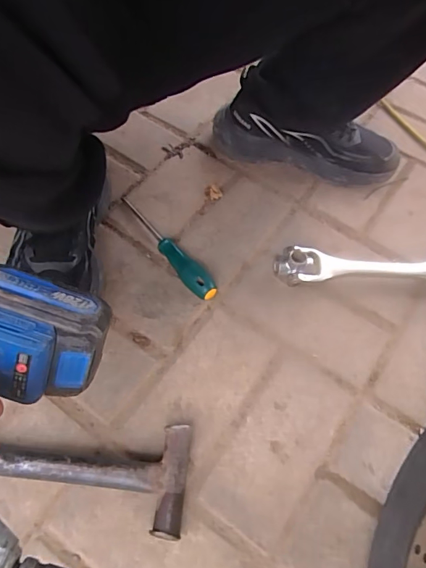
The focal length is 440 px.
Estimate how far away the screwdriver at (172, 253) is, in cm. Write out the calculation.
Edge pixels: (123, 197), (209, 300)
Physical size across the line of sight ≈ 17.1 cm
Apparent size = √((209 − 123)² + (300 − 197)²) = 134 px
Depth = focal length × physical size / apparent size = 440 × 17.1 / 134 = 56.1 cm
